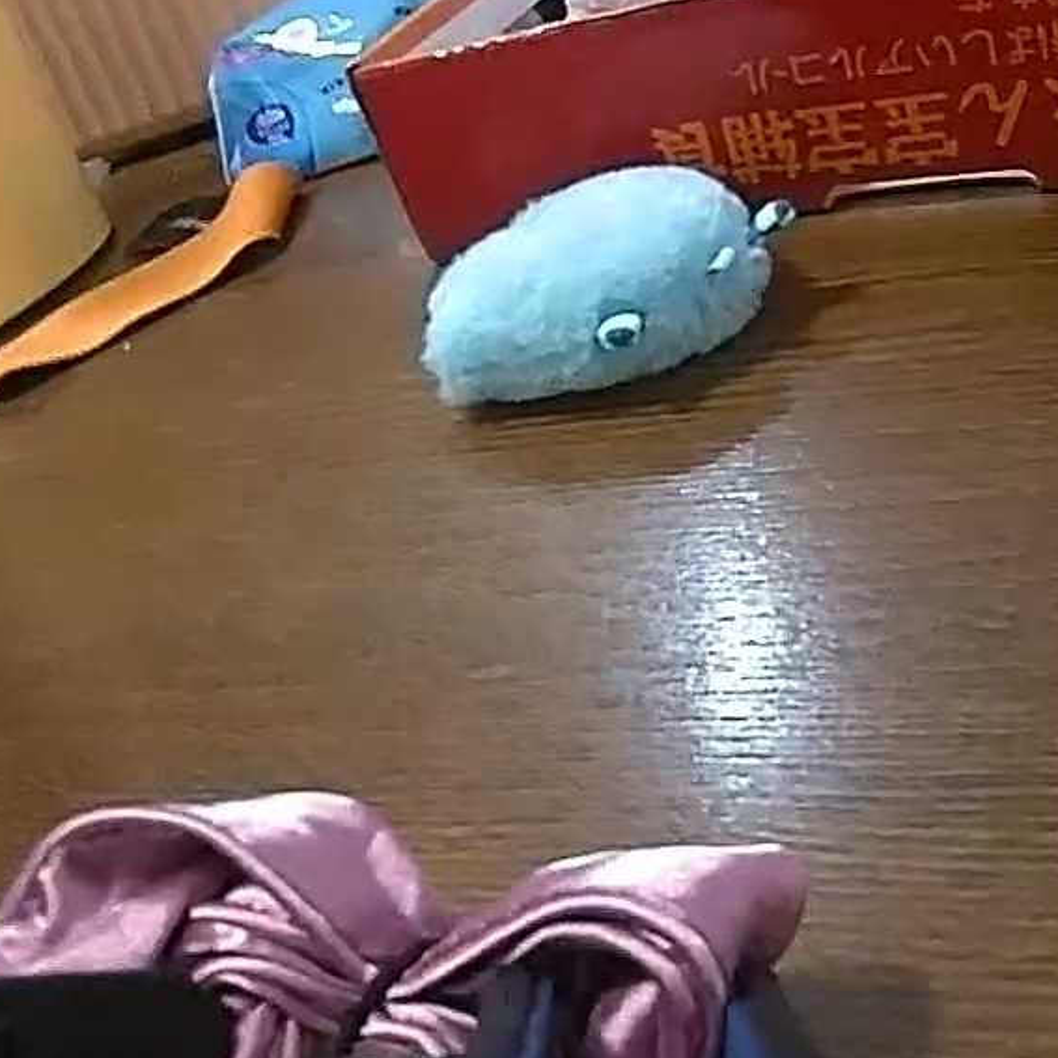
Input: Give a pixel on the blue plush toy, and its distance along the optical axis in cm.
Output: (605, 284), 31.1 centimetres
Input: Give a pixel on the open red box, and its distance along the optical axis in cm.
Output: (932, 79), 32.9 centimetres
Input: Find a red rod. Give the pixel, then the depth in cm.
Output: There isn't a red rod in this view.
